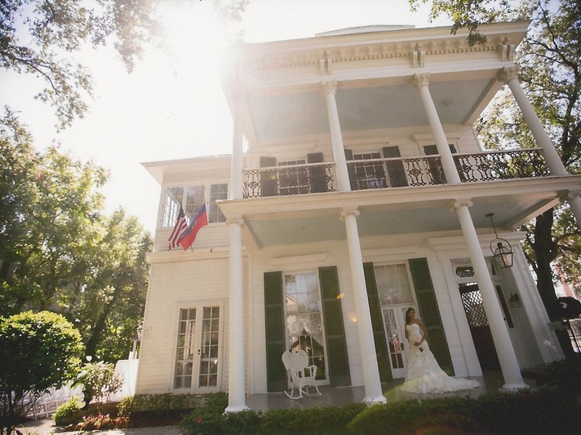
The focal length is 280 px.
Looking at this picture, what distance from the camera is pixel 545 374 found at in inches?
205

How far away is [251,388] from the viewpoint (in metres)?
7.32

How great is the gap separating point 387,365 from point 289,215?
4673 mm

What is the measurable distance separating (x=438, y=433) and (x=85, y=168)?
17.6 meters

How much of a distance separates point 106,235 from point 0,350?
41.7 feet

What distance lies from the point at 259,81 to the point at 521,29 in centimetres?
694

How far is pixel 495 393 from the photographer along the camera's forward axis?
454cm

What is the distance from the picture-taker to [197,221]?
27.3 ft

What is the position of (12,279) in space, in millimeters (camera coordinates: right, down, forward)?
(-12031, 2705, 12515)

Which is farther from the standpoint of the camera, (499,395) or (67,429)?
(67,429)

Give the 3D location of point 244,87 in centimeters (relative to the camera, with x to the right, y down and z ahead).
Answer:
(-122, -348, 759)

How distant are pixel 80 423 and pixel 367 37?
12628 millimetres

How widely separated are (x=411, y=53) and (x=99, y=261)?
64.1 ft

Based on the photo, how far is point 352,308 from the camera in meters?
7.79

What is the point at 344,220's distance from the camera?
619 cm

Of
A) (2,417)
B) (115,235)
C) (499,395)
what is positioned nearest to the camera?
(499,395)

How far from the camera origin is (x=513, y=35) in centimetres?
729

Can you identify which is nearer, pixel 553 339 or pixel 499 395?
pixel 499 395

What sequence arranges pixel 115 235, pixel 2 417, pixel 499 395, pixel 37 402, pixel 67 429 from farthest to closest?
pixel 115 235
pixel 37 402
pixel 67 429
pixel 2 417
pixel 499 395

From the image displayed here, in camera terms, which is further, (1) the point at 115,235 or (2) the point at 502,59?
(1) the point at 115,235

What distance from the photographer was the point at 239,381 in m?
5.27

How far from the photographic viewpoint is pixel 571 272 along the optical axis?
1431 centimetres

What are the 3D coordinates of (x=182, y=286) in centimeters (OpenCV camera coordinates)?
(-335, 214, 885)
